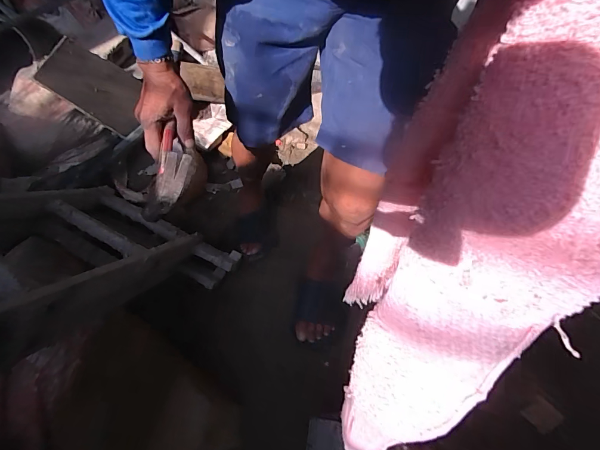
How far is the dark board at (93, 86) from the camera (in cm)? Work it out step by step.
Opposite edges: (41, 62), (139, 124)
Physical size ≈ 42.2 cm
Apparent size = sqrt((139 - 41)^2 + (124 - 62)^2) = 116 px
Focal length ≈ 350 px
Depth = focal length * physical size / apparent size = 350 * 42.2 / 116 = 127.3 cm
